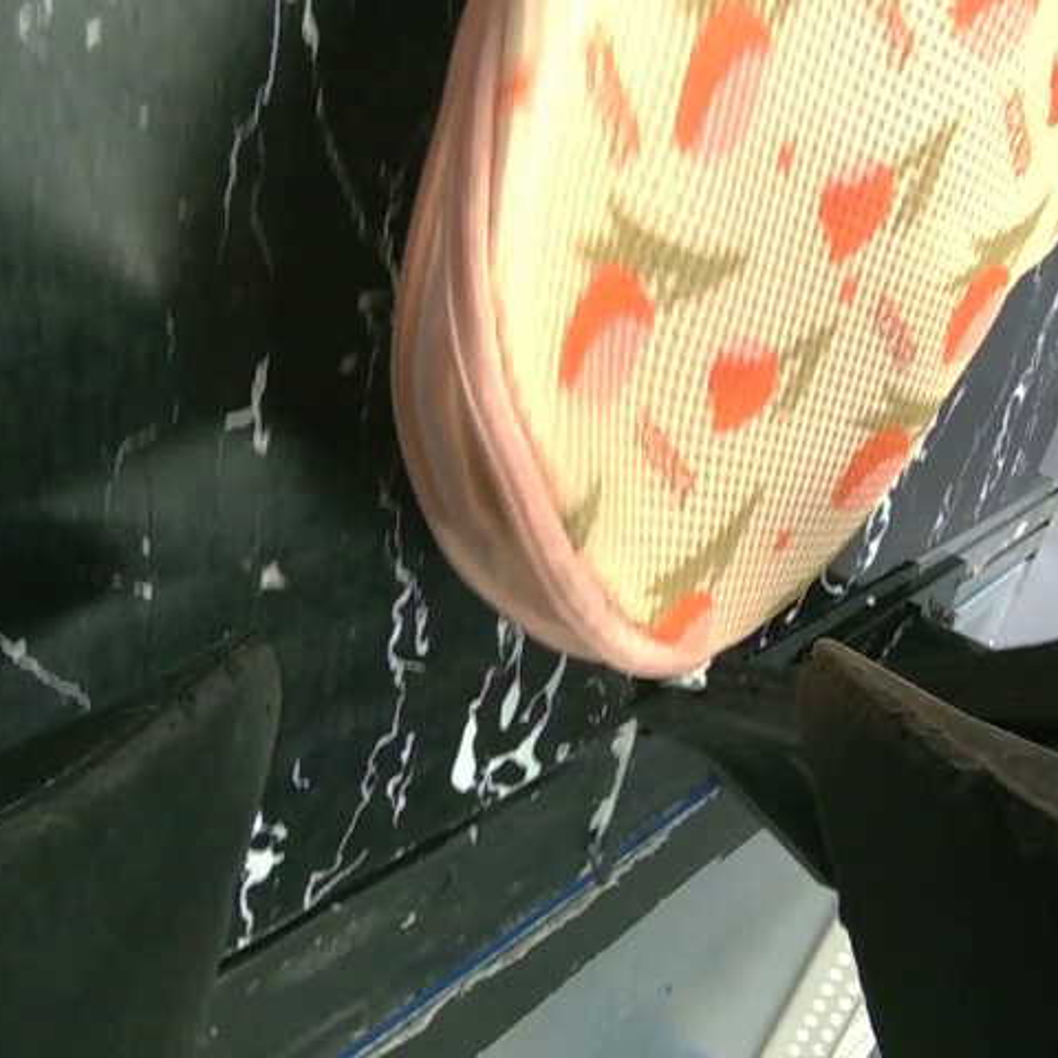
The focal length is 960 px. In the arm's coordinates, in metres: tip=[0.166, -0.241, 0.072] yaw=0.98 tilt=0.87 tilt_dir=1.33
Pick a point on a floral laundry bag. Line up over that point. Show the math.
Floral laundry bag: pixel (750, 188)
Where the gripper would land: (307, 512)
Gap right in the picture ≈ 0.065 m
Gap up in the picture ≈ 0.056 m
Picture right, in the arm's axes = (cos(yaw), sin(yaw)) = (cos(0.98), sin(0.98)) = (0.557, 0.830)
Picture up, in the arm's axes = (-sin(yaw), cos(yaw)) = (-0.830, 0.557)
Move = gap right · picture right + gap up · picture up = 0.065 · (0.557, 0.830) + 0.056 · (-0.830, 0.557) = (-0.010, 0.085) m
Goal = tip + move = (0.166, -0.241) + (-0.010, 0.085) = (0.156, -0.156) m
Distance to move = √((-0.010)² + 0.085²) = 0.086 m
Lined up before moving (within 0.02 m)? 0.086 ≥ 0.02, so no
